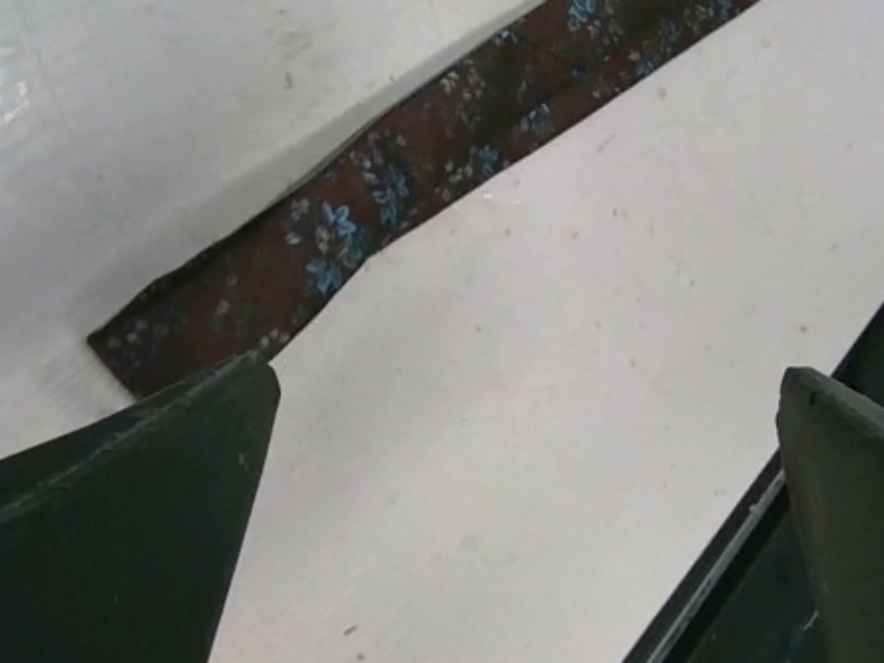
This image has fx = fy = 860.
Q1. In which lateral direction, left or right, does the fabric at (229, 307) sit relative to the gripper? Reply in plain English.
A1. To bring the tool in line with the fabric at (229, 307), nudge it left.

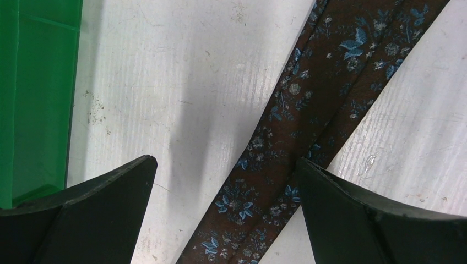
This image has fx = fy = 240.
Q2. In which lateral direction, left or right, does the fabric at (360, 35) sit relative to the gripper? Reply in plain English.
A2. To bring the tool in line with the fabric at (360, 35), nudge it right.

